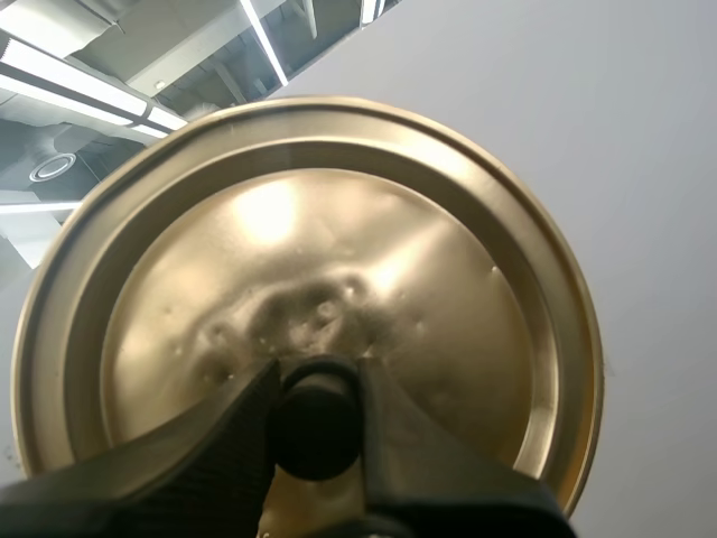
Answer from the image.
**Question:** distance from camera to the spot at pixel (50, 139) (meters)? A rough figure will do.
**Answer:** 2.12

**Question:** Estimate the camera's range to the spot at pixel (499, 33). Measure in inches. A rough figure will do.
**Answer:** 15

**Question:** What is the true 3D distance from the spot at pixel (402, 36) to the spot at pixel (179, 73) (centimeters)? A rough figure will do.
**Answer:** 252

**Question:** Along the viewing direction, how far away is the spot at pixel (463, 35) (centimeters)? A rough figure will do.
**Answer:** 38

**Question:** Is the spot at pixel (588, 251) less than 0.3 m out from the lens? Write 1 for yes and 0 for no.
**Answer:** 0

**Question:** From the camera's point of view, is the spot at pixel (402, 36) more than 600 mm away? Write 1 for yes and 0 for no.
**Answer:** 0

